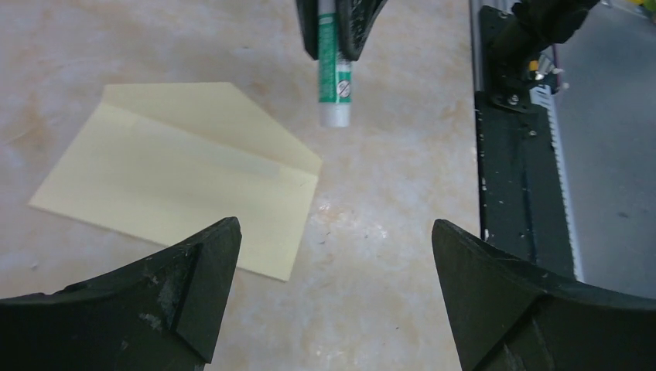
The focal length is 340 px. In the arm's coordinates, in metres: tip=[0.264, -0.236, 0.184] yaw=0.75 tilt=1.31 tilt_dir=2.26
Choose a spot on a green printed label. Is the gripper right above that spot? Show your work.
Green printed label: at (333, 65)
Spot straight below the gripper: (292, 283)
Offset right in the image ≈ 0.000 m
Offset up in the image ≈ 0.092 m
Image right, in the arm's axes = (cos(yaw), sin(yaw)) = (cos(0.75), sin(0.75)) = (0.732, 0.682)
Image up, in the arm's axes = (-sin(yaw), cos(yaw)) = (-0.682, 0.732)
Move = offset right × image right + offset up × image up = 0.000 × (0.732, 0.682) + 0.092 × (-0.682, 0.732) = (-0.063, 0.067) m
Goal = tip + move = (0.264, -0.236) + (-0.063, 0.067) = (0.201, -0.169) m
Distance to move = √((-0.063)² + 0.067²) = 0.092 m
Lined up (within 0.02 m)? 0.092 ≥ 0.02, so no
